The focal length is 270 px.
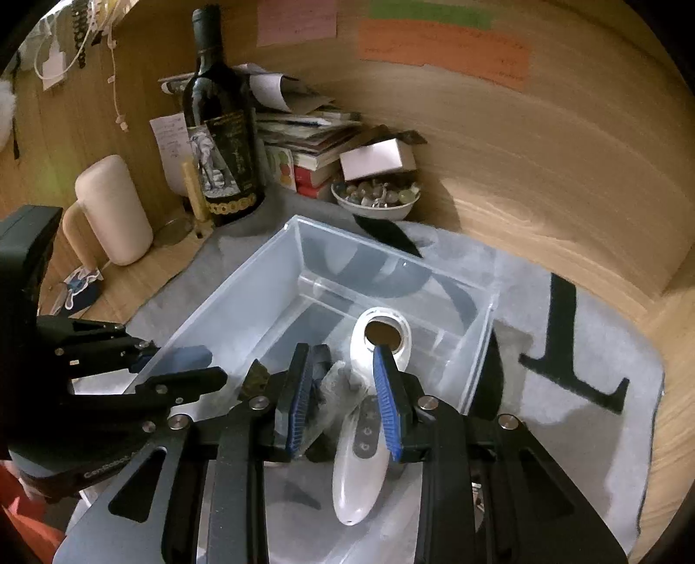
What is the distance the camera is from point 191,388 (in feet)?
0.421

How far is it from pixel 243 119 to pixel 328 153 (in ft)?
0.345

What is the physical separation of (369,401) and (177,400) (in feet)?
0.380

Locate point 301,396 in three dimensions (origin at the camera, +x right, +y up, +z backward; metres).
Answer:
(-0.013, -0.037, -0.085)

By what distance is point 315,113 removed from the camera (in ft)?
0.904

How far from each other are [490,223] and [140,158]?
51.2 centimetres

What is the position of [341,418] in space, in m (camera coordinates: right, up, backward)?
(0.000, -0.084, -0.159)

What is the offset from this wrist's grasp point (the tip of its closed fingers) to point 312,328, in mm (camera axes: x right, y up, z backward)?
(-25, 3, -96)

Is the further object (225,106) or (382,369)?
(225,106)

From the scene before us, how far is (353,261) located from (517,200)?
0.779 feet

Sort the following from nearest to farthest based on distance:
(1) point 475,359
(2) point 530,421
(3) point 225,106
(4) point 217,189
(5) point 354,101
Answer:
(1) point 475,359 < (2) point 530,421 < (3) point 225,106 < (4) point 217,189 < (5) point 354,101

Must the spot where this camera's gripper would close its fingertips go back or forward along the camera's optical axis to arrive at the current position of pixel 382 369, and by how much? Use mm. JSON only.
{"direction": "back", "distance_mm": 27}

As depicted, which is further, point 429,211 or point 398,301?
point 429,211

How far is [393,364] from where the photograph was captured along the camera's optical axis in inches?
4.04

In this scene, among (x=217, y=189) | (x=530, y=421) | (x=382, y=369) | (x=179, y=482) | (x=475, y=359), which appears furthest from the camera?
(x=217, y=189)

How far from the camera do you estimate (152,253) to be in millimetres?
316

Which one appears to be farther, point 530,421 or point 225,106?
point 225,106

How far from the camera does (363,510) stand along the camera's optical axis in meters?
0.120

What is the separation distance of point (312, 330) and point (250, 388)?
79 millimetres

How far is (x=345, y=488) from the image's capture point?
12.7cm

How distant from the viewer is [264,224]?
30.0 cm

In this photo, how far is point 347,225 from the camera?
11.41 inches

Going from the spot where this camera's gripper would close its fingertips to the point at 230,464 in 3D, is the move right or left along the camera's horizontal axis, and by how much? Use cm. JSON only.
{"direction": "left", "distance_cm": 2.9}

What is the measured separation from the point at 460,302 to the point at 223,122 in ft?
0.856

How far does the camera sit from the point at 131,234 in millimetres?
279

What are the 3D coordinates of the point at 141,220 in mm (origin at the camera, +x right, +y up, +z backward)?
(-278, 96, -290)

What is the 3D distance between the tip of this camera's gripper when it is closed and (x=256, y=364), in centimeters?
7.4
